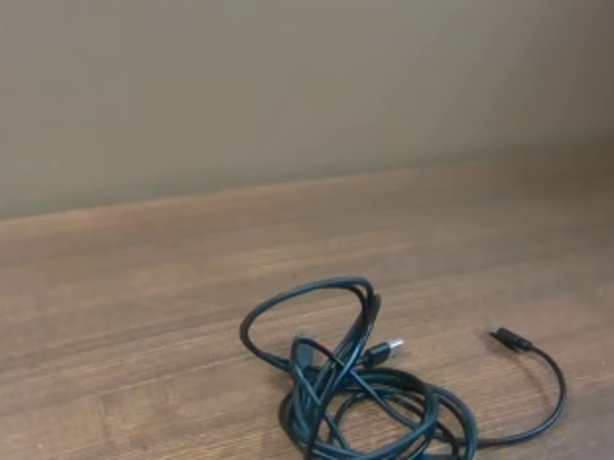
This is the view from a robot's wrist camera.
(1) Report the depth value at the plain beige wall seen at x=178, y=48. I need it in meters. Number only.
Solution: 0.60
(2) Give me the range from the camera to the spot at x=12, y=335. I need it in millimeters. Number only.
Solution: 416
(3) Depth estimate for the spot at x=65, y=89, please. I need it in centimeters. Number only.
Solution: 57
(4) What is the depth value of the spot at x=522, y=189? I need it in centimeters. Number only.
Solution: 71
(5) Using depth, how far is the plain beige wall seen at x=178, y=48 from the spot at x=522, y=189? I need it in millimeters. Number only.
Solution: 393
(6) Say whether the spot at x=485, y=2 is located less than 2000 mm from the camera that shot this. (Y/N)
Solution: Y.
